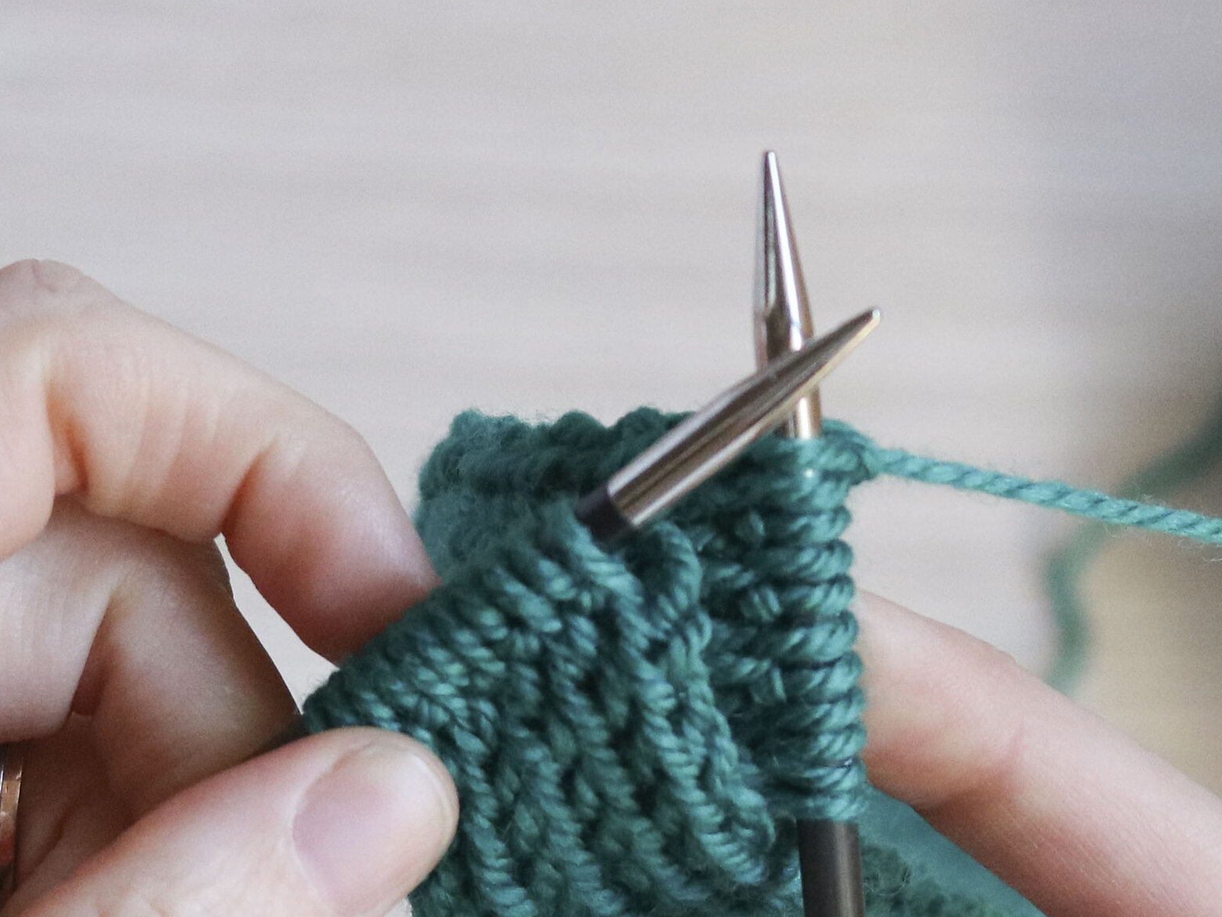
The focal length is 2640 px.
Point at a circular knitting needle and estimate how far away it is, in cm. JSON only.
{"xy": [717, 434], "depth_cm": 22.9}
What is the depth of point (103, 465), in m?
0.256
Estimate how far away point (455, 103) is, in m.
0.354
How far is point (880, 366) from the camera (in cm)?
35.0
